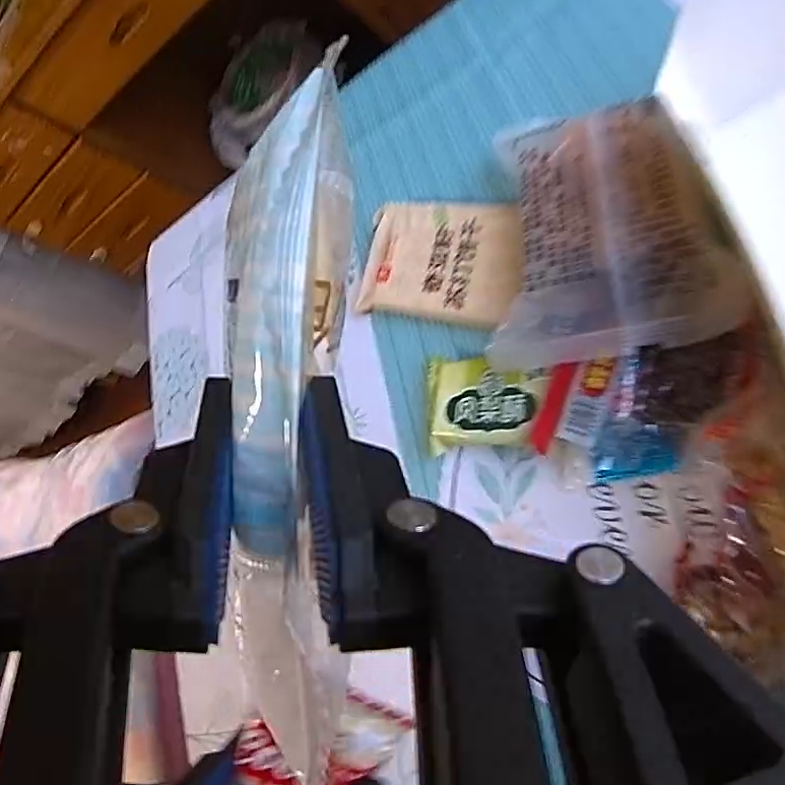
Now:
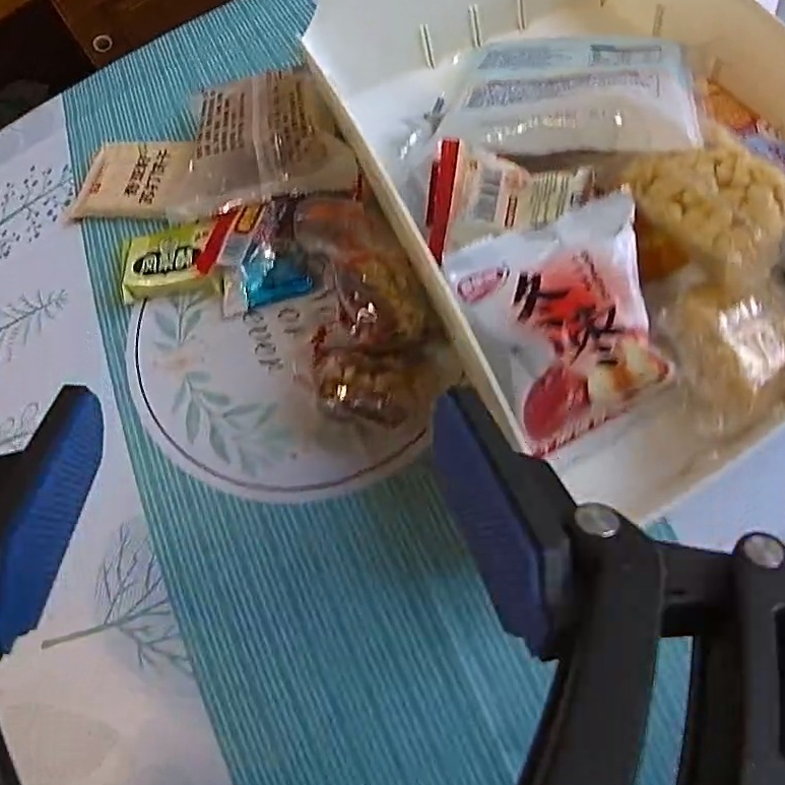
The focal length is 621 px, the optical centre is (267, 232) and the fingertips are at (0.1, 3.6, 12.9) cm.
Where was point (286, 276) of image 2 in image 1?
[646, 450]
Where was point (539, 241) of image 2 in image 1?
out of view
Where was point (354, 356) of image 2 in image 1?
[723, 584]
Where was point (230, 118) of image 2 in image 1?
[567, 210]
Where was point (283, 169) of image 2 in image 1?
[651, 305]
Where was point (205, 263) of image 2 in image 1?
[543, 431]
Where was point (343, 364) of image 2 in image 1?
[708, 595]
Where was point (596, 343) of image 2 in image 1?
out of view
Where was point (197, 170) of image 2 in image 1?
[531, 300]
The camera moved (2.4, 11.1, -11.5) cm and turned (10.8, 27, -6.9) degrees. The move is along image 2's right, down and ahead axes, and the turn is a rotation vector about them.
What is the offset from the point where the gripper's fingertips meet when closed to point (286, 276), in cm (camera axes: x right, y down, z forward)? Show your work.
In image 1: (646, 450)
Lens distortion: too large to triangulate
Depth by eye ≈ 33.4 cm
Right of the camera = (x - centre x) * depth / focal length = (286 - 267) * 33.4 / 621 = 1.0 cm
Down from the camera = (y - centre y) * depth / focal length = (276 - 232) * 33.4 / 621 = 2.4 cm
From the fingertips = (right, down, depth) - fingertips = (1.0, 2.4, 33.4) - (0.1, 3.6, 12.9) = (0.9, -1.2, 20.5) cm
Between the fingers? no
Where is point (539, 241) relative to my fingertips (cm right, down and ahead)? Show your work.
In image 1: out of view, so can't triangulate
Depth by eye ≈ 25.1 cm
Right of the camera ≈ 11.8 cm
Down from the camera ≈ 0.4 cm
From the fingertips = (right, down, depth) - fingertips = (11.8, 0.4, 25.1) - (0.1, 3.6, 12.9) = (11.7, -3.2, 12.2) cm
Between the fingers? no
